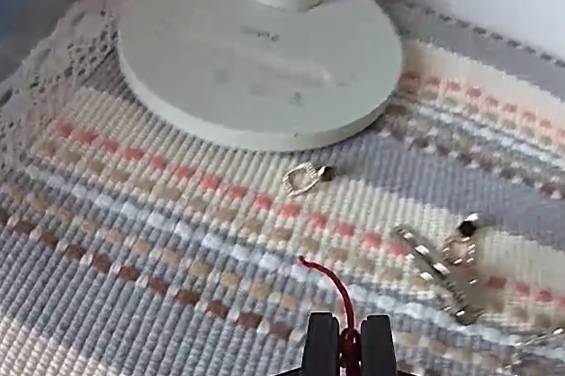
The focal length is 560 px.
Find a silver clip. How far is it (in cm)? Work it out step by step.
Pixel: (457, 289)
Edge pixels: (403, 224), (479, 316)
Size in the image = sqrt((479 - 403)^2 + (316 - 224)^2) = 119 px
Actual size: about 5.5 cm
Depth = focal length * actual size / size in the image = 560 * 5.5 / 119 = 25.9 cm
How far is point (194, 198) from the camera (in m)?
0.237
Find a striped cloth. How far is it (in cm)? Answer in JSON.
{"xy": [112, 300], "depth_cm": 19.9}
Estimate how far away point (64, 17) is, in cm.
27.6
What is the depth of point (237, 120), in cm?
25.0
